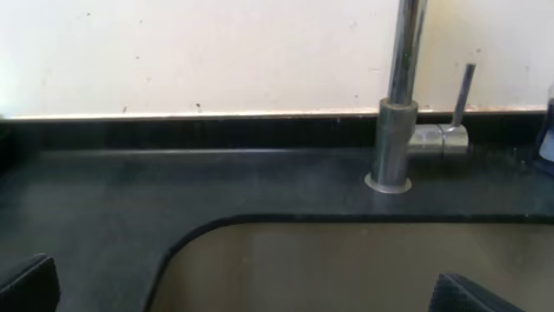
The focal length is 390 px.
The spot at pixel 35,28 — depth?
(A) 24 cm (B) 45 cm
B
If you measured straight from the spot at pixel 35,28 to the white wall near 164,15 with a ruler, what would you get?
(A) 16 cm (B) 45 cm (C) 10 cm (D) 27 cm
A
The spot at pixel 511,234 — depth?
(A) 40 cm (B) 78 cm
A
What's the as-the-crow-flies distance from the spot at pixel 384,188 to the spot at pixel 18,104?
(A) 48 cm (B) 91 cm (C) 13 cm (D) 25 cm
A
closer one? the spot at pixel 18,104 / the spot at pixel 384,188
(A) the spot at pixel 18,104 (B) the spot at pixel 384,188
B
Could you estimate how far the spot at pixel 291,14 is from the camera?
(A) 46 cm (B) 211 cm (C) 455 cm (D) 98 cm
A
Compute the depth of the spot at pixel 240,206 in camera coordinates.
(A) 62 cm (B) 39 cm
B
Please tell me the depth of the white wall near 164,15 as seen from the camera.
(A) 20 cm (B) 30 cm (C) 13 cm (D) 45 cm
D
